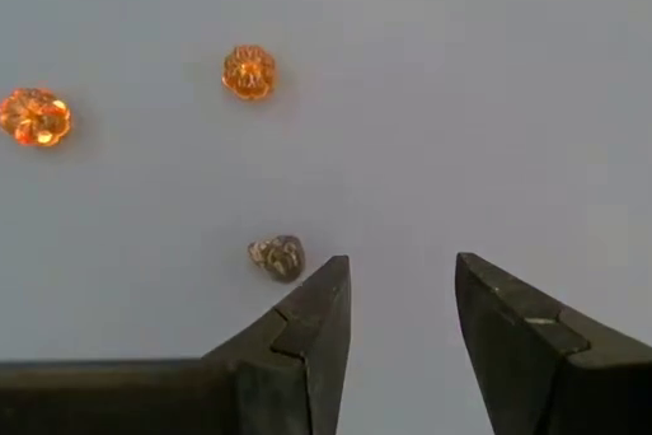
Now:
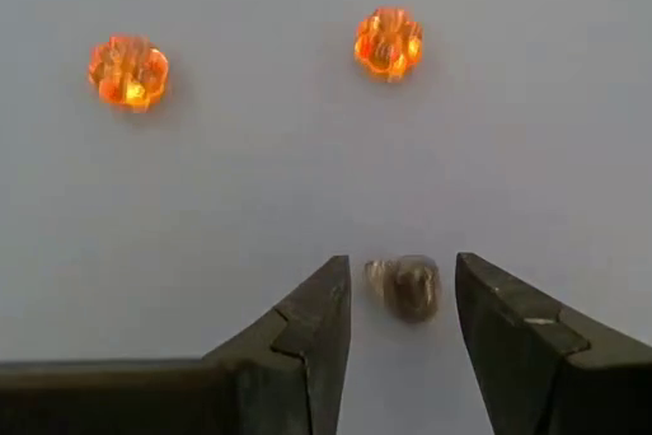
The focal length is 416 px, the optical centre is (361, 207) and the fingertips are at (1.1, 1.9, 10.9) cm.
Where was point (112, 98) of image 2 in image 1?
[23, 141]
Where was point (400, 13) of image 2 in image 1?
[255, 50]
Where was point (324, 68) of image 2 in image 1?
[201, 96]
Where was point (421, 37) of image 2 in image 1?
[274, 65]
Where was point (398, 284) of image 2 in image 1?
[273, 258]
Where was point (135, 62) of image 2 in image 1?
[39, 112]
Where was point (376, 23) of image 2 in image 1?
[237, 59]
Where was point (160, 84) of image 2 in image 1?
[65, 125]
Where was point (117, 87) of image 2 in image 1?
[27, 132]
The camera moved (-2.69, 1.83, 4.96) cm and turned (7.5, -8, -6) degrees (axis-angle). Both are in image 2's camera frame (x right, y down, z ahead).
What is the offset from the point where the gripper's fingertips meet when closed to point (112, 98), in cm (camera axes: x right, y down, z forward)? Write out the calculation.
Same point in image 1: (23, 141)
Lens distortion: small
Without the rotation = (23, 141) rotated by (-7.5, 8, 6) degrees = (119, 171)
Shift in y = 171 - 98 = 73 px
Pixels from centre = 171 - 207 = -36 px
Depth = (focal length * move down - pixels from centre * move ahead) / shift = (416 * 1.83 - (-36) * 4.96) / 73 = (761.28 - (-178.56)) / 73 = 939.84 / 73 = 12.9 cm
Right of the camera = (x - centre x) * depth / focal length = (112 - 361) * 12.9 / 416 = -7.7 cm
Down from the camera = (y - centre y) * depth / focal length = (98 - 207) * 12.9 / 416 = -3.4 cm
From the fingertips = (right, down, depth) - fingertips = (-7.7, -3.4, 12.9) - (1.1, 1.9, 10.9) = (-8.8, -5.3, 2.0) cm
Between the fingers? no
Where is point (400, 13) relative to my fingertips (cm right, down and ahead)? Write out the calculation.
Same point in image 1: (255, 50)
Lens distortion: small
Without the rotation = (255, 50) rotated by (-7.5, 8, 6) degrees = (331, 106)
Shift in y = 106 - 13 = 93 px
Pixels from centre = 106 - 207 = -101 px
Depth = (focal length * move down - pixels from centre * move ahead) / shift = (416 * 1.83 - (-101) * 4.96) / 93 = (761.28 - (-500.96)) / 93 = 1262.24 / 93 = 13.6 cm
Right of the camera = (x - centre x) * depth / focal length = (400 - 361) * 13.6 / 416 = 1.3 cm
Down from the camera = (y - centre y) * depth / focal length = (13 - 207) * 13.6 / 416 = -6.3 cm
From the fingertips = (right, down, depth) - fingertips = (1.3, -6.3, 13.6) - (1.1, 1.9, 10.9) = (0.2, -8.2, 2.7) cm
Between the fingers? no
